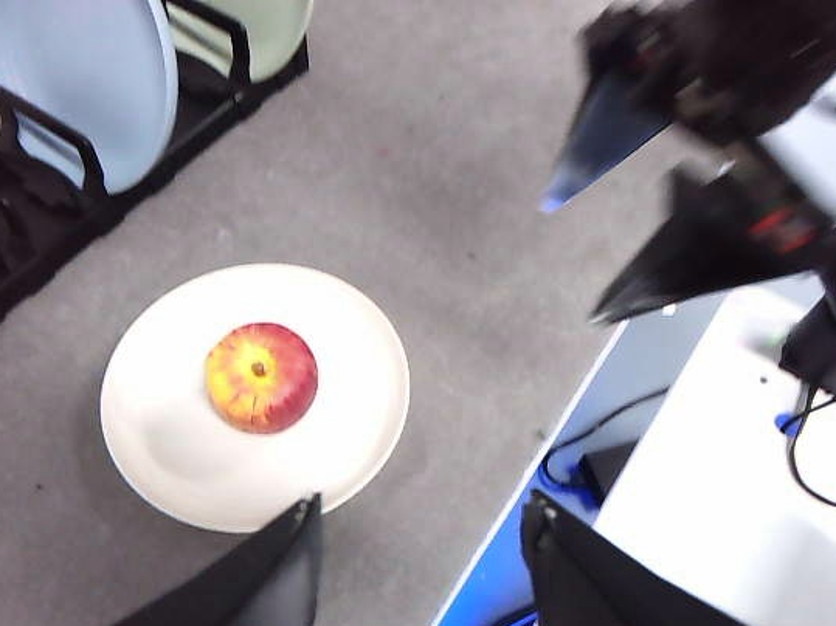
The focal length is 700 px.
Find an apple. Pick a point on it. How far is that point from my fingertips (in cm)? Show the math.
Where the fingertips would meet: at (423, 515), depth ~ 13.3 cm
Apple: at (262, 375), depth ~ 45.7 cm
Forward = object depth - fingertip depth = 45.7 - 13.3 = 32.4 cm
Right of the fingertips ~ -10.5 cm
Down from the fingertips ~ -2.5 cm
Distance = sqrt(forward**2 + right**2 + down**2) = sqrt(32.4**2 + (-10.5)**2 + (-2.5)**2) = 34.2 cm
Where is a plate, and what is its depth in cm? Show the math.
Pixel: (214, 476)
Edge pixels: (104, 437), (403, 354)
Size in pixels = sqrt((403 - 104)**2 + (437 - 354)**2) = 310 px
Physical size ~ 20.0 cm
Depth = focal length * physical size / size in pixels = 700 * 20.0 / 310 = 45.2 cm
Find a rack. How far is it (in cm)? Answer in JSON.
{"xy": [0, 225], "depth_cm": 52.2}
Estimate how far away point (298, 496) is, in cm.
45.6
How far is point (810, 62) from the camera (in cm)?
27.0
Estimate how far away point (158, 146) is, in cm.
51.1
